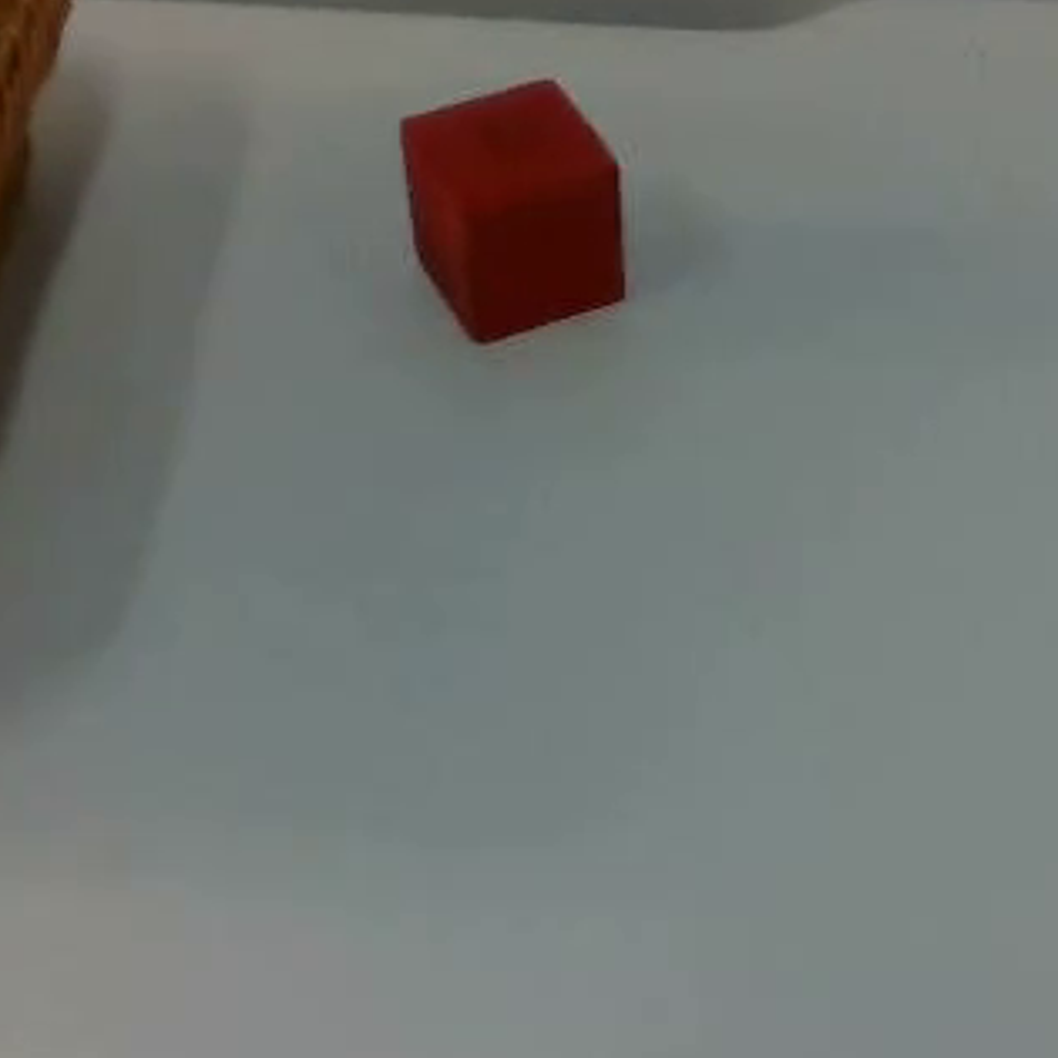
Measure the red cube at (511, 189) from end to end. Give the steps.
True span: about 6.6 cm
Edges: (484, 99), (552, 320)
Span in the image = sqrt((552 - 484)^2 + (320 - 99)^2) = 231 px
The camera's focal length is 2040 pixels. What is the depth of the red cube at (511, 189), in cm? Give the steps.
Distance from the camera = focal length * true span / span in the image = 2040 * 6.6 / 231 = 58.3 cm
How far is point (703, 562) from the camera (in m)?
0.548
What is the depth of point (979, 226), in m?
0.641
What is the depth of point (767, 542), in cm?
55.2
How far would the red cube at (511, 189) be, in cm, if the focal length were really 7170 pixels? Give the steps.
Distance from the camera = focal length * true span / span in the image = 7170 * 6.6 / 231 = 204.9 cm
